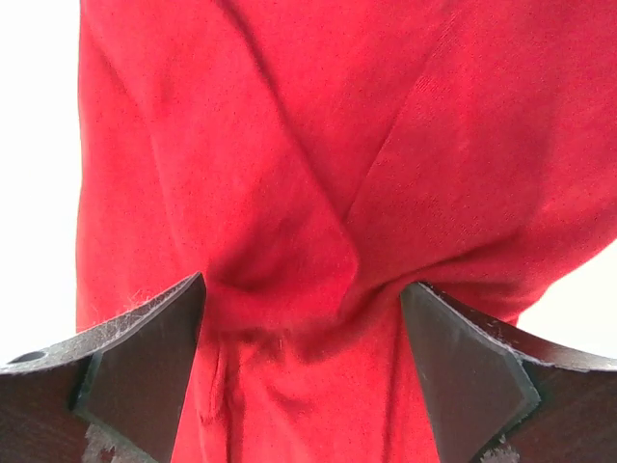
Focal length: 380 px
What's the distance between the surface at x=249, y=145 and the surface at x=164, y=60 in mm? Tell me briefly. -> It's about 46 millimeters.
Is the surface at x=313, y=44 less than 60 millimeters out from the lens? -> No
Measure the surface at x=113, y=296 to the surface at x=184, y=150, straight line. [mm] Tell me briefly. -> roughly 78 millimeters
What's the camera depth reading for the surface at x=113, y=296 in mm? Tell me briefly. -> I'd estimate 172 millimeters.
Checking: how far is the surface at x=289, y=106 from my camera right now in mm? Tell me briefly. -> I'd say 137 millimeters.
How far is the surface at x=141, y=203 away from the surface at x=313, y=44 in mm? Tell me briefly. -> roughly 95 millimeters
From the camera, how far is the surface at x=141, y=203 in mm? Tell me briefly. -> About 160 millimeters from the camera.
